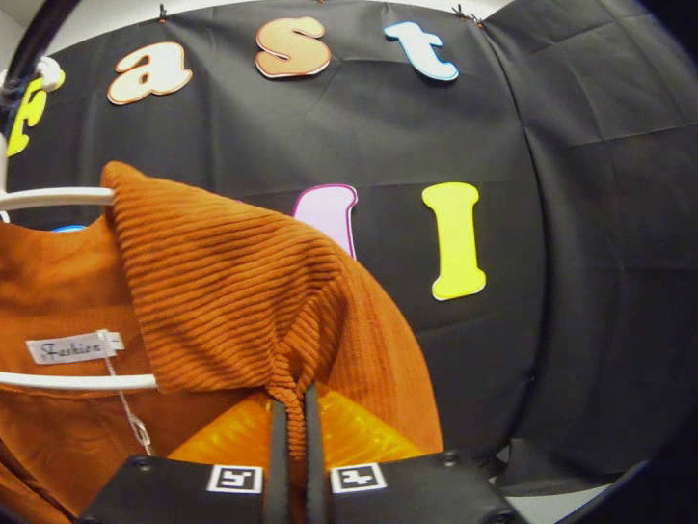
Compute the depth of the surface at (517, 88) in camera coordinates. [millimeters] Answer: 794 mm
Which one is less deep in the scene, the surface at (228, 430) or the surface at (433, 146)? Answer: the surface at (228, 430)
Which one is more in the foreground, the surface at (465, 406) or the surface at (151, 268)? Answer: the surface at (151, 268)
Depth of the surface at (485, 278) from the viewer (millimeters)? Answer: 763 mm
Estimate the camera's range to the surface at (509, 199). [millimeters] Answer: 782 mm
